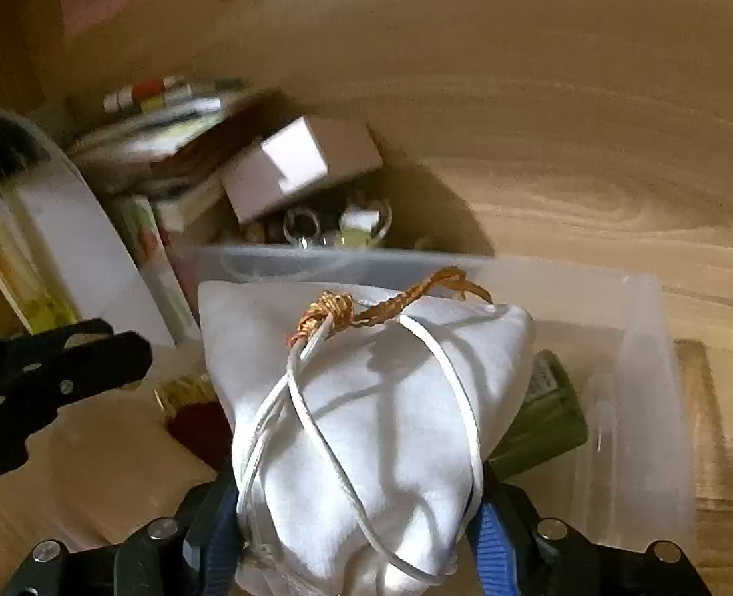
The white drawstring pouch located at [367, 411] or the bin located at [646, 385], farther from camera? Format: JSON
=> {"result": "bin"}
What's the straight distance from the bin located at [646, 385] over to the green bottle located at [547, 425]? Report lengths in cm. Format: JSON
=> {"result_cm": 4.1}
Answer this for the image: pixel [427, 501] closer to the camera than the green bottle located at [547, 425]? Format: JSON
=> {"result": true}
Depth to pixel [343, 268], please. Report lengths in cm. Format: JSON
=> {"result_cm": 18.9}
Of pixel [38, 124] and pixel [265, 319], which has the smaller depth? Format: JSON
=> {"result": "pixel [265, 319]"}
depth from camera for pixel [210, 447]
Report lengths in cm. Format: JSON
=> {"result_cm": 17.2}
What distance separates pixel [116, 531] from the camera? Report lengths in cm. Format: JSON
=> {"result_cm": 11.2}
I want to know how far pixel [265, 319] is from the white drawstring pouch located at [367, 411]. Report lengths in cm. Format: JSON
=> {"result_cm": 3.9}
